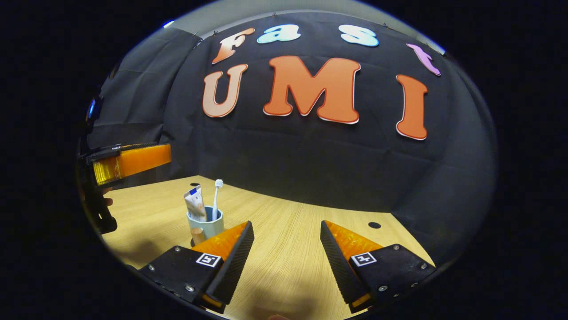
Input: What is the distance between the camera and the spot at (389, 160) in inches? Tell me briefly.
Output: Somewhere near 15.2 in.
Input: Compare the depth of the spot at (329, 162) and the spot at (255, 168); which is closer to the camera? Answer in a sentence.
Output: The spot at (329, 162) is nearer the lens.
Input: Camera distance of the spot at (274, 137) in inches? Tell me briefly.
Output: Estimated at 19.8 in.
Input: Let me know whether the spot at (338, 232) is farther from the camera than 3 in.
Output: Yes.
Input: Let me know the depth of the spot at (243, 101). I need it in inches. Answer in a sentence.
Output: The depth is 20.2 in.
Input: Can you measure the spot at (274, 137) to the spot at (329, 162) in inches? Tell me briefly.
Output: roughly 8.7 in
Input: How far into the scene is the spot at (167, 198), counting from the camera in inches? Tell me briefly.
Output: Roughly 16.3 in.
